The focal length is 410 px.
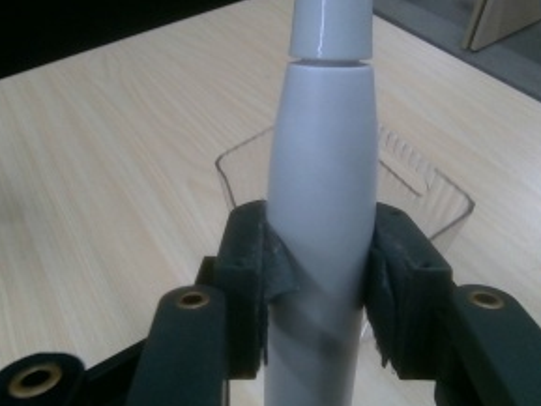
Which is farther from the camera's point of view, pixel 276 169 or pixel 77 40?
pixel 77 40

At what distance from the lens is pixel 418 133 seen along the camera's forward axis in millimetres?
401

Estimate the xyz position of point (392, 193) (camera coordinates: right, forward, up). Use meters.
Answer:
(0.073, 0.242, 0.006)

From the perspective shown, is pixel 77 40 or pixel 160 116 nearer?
pixel 160 116

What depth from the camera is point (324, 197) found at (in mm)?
83

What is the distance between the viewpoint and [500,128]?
0.404 meters

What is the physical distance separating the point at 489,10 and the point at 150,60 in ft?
5.615

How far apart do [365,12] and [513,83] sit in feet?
6.270

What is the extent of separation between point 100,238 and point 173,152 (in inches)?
4.28

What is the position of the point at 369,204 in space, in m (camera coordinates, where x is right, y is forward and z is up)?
(0.021, 0.088, 0.000)

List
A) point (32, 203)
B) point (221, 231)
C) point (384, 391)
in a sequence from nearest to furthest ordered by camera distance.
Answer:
point (384, 391) < point (221, 231) < point (32, 203)

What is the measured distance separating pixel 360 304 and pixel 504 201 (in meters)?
0.306

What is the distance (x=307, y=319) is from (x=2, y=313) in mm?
286

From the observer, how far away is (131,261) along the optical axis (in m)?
0.314

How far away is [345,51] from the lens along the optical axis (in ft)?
0.257

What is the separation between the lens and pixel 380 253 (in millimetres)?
87

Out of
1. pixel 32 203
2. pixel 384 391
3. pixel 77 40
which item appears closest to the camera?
pixel 384 391

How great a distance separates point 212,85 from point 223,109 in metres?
0.048

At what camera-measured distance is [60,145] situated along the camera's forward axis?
402 millimetres

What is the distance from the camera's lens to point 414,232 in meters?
0.087

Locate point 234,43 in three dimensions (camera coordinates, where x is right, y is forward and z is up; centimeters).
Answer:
(-4.5, 51.8, 20.2)

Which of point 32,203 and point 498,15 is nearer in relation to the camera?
point 32,203

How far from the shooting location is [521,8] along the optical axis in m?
1.793
